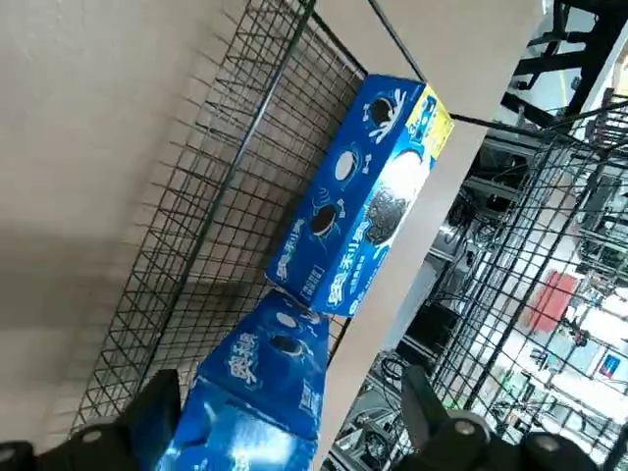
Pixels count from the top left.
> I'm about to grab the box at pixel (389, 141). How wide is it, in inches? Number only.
3
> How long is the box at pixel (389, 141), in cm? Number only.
17
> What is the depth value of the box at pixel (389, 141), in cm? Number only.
26
